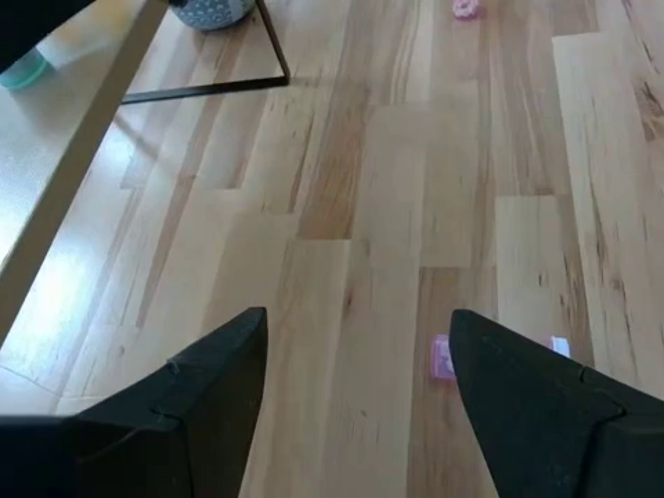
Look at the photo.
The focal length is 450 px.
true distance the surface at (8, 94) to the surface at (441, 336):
241 mm
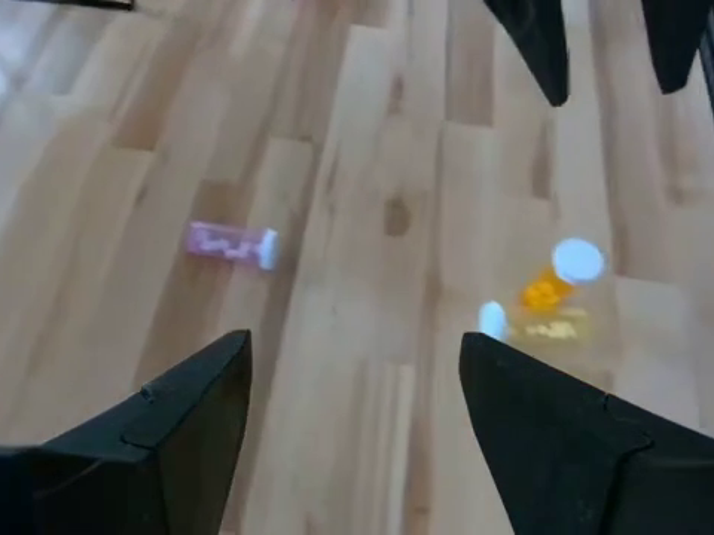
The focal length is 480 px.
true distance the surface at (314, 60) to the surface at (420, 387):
296 mm
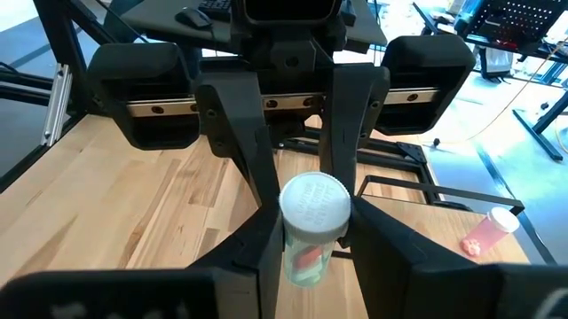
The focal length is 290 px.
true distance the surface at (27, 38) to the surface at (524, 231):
3777 mm
